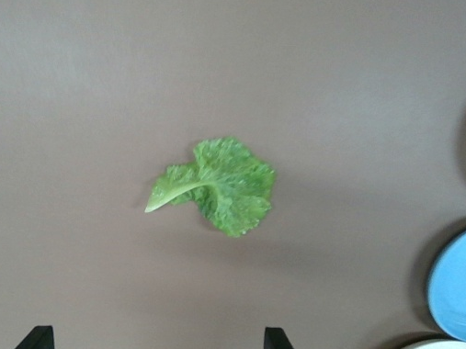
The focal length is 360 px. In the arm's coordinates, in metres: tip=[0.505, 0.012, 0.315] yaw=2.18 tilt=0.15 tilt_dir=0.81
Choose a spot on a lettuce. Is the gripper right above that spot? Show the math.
Lettuce: pixel (217, 186)
Spot straight below the gripper: (166, 203)
Offset right in the image: about 0.067 m
Offset up in the image: about 0.025 m
Image right, in the arm's axes = (cos(yaw), sin(yaw)) = (cos(2.18), sin(2.18)) = (-0.572, 0.820)
Image up, in the arm's axes = (-sin(yaw), cos(yaw)) = (-0.820, -0.572)
Move = offset right * image right + offset up * image up = 0.067 * (-0.572, 0.820) + 0.025 * (-0.820, -0.572) = (-0.059, 0.041) m
Goal = tip + move = (0.505, 0.012) + (-0.059, 0.041) = (0.446, 0.053) m
Distance to move = sqrt((-0.059)^2 + 0.041^2) = 0.072 m
Lined up (within 0.02 m)? 0.072 >= 0.02, so no
